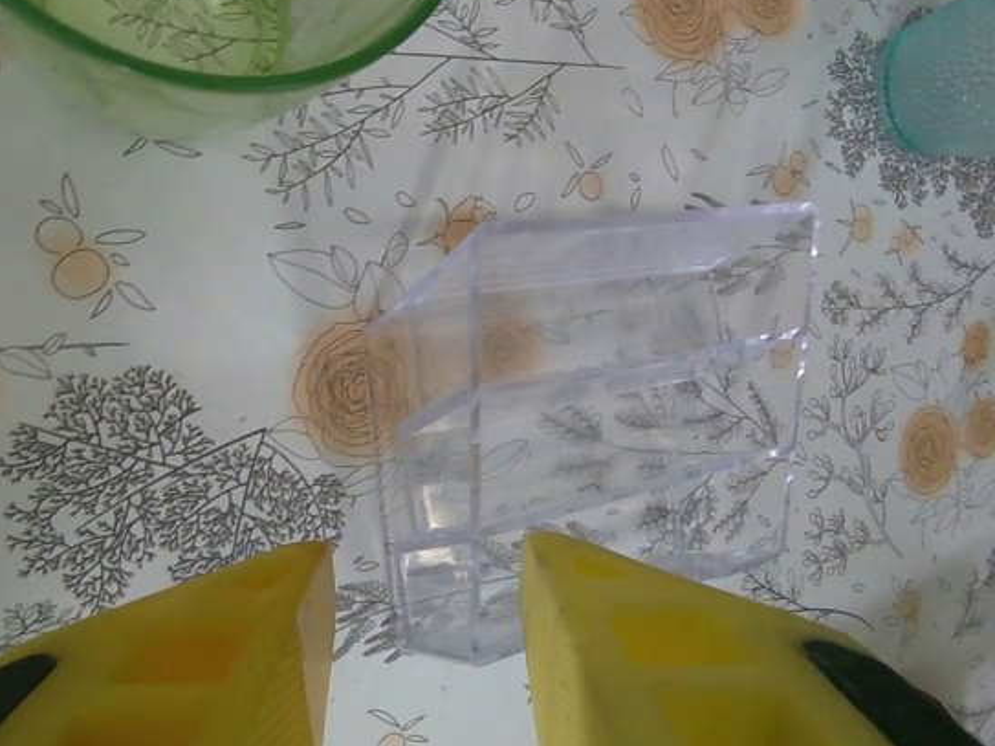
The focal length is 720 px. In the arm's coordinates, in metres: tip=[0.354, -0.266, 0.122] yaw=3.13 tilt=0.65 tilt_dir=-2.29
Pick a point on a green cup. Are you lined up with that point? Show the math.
Green cup: pixel (191, 2)
Where the gripper would land if lowered straight down: (253, 453)
Offset right in the picture ≈ -0.016 m
Offset up in the picture ≈ 0.114 m
Picture right, in the arm's axes = (cos(yaw), sin(yaw)) = (cos(3.13), sin(3.13)) = (-1.000, 0.012)
Picture up, in the arm's axes = (-sin(yaw), cos(yaw)) = (-0.012, -1.000)
Move = offset right · picture right + offset up · picture up = -0.016 · (-1.000, 0.012) + 0.114 · (-0.012, -1.000) = (0.015, -0.114) m
Target = tip + move = (0.354, -0.266) + (0.015, -0.114) = (0.369, -0.380) m
Distance to move = √(0.015² + (-0.114)²) = 0.115 m
Lined up (within 0.02 m)? 0.115 ≥ 0.02, so no
